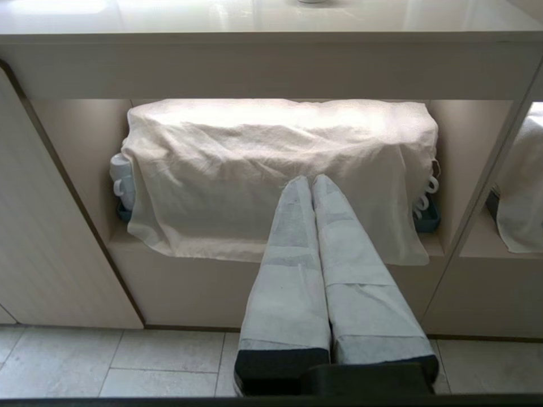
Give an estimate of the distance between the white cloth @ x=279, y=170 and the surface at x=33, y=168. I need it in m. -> 0.494
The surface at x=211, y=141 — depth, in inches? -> 34.7
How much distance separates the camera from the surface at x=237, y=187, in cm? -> 86.5
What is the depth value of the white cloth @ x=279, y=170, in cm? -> 83.9
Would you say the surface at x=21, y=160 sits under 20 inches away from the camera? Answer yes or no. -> No.
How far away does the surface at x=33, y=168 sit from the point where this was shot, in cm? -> 71.7
